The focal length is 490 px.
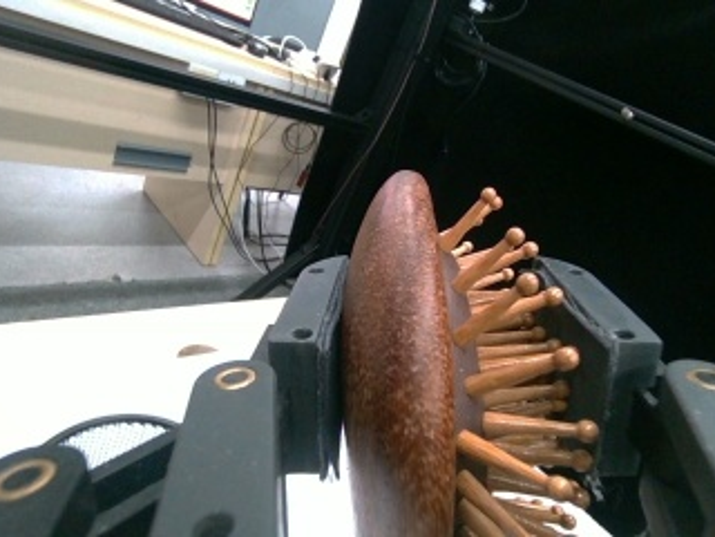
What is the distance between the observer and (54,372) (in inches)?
15.63

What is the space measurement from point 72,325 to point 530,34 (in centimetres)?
125.9

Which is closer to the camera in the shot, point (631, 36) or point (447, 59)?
point (631, 36)

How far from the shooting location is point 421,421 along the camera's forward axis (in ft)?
0.215

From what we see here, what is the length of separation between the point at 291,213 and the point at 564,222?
44.84 inches

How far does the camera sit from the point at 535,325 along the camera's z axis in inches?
3.82

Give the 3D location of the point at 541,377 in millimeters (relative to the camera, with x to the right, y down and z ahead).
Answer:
(34, 20, 86)

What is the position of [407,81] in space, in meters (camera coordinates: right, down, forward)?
(0.144, -0.527, 1.358)

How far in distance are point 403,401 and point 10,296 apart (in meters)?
1.492

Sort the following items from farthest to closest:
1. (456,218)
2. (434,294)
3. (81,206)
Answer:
(81,206), (456,218), (434,294)

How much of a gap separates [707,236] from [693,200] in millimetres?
82

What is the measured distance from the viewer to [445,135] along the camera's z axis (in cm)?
149.0

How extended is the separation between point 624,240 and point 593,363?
1.201 meters

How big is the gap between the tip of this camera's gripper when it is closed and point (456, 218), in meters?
1.410

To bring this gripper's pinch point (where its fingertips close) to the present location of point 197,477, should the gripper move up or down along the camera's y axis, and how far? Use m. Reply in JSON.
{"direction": "down", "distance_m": 0.016}

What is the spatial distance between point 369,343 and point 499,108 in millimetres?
1417

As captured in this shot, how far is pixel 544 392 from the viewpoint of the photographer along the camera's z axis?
0.281 ft

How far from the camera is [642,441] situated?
72 mm

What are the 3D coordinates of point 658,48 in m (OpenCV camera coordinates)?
(0.672, -0.492, 1.029)

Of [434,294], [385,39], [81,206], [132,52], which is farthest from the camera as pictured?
[81,206]

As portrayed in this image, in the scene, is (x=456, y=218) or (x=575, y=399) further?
(x=456, y=218)

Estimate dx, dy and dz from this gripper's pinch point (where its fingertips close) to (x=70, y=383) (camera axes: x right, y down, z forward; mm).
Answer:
(-238, 82, 274)

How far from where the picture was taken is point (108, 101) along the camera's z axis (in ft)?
4.165

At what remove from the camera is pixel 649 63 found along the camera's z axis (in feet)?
3.418

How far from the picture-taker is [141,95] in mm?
1303

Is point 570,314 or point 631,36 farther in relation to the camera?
point 631,36

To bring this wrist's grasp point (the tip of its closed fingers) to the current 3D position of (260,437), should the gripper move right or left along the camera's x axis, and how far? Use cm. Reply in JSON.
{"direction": "left", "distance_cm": 3.0}
